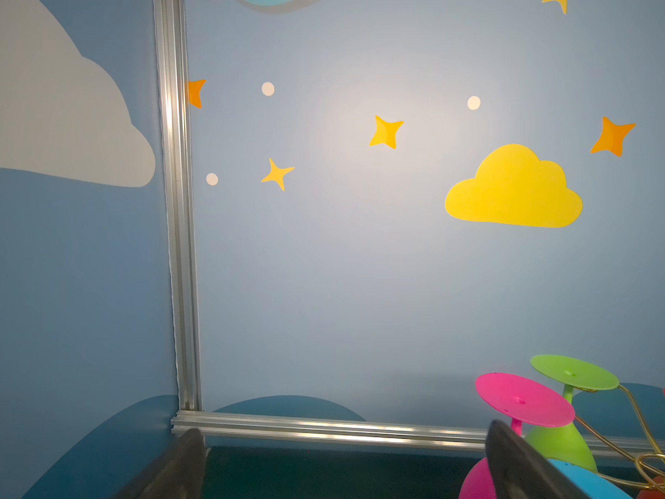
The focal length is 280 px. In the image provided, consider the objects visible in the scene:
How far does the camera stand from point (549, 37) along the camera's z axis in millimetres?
473

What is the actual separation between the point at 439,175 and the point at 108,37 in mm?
502

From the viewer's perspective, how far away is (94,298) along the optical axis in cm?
36.8

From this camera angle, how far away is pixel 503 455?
7.3 centimetres

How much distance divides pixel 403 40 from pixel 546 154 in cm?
30.5

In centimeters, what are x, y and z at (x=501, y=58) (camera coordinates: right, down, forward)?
(27.7, -28.9, 47.9)

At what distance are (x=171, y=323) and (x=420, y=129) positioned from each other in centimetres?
55.3

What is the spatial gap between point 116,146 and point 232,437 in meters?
0.492

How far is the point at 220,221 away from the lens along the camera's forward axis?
52.9 centimetres

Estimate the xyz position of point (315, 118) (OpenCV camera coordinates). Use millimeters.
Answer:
(-29, -205, 502)

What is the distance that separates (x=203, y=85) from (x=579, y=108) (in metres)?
0.634

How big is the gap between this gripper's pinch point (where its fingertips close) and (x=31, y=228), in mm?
381

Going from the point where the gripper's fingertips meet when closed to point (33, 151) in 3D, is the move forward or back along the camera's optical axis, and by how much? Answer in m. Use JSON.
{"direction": "forward", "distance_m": 0.215}

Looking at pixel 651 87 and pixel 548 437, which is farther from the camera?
pixel 651 87

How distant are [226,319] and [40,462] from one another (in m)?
0.290

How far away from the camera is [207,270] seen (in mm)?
541

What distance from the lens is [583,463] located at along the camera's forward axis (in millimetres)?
254

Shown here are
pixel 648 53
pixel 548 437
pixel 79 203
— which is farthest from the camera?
pixel 648 53

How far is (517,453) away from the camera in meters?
0.070

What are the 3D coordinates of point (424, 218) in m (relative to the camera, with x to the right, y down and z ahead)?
(0.170, -0.050, 0.515)

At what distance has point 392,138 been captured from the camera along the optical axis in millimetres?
501

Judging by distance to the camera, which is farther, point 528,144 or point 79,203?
point 528,144

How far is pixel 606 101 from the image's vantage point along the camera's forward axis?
480mm

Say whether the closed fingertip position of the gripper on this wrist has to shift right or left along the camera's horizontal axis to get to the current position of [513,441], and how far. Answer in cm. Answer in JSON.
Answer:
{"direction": "right", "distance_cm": 4.9}

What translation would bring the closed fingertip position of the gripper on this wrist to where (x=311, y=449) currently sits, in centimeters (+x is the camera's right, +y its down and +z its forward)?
(-4.7, 32.9, 46.4)

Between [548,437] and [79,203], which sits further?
[79,203]

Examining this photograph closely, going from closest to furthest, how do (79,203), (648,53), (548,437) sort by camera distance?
(548,437)
(79,203)
(648,53)
